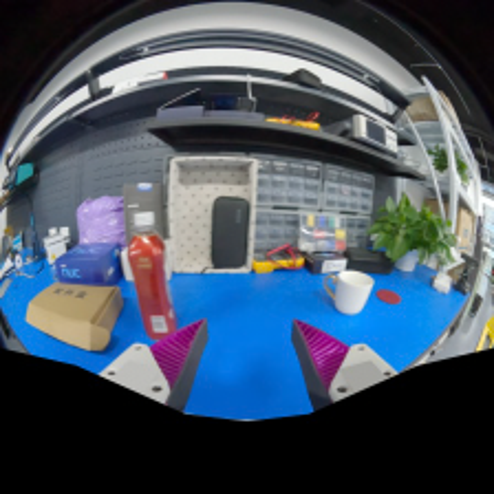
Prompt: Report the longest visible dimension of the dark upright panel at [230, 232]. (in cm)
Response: Roughly 21.9 centimeters

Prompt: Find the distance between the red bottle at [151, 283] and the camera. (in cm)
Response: Roughly 25.8 centimeters

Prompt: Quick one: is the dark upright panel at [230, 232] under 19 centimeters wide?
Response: Yes

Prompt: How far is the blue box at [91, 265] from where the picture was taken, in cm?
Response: Roughly 36.5 centimeters

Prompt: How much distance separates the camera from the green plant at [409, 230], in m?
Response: Roughly 0.480 meters

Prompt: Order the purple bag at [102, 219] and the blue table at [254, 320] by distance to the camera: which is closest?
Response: The blue table

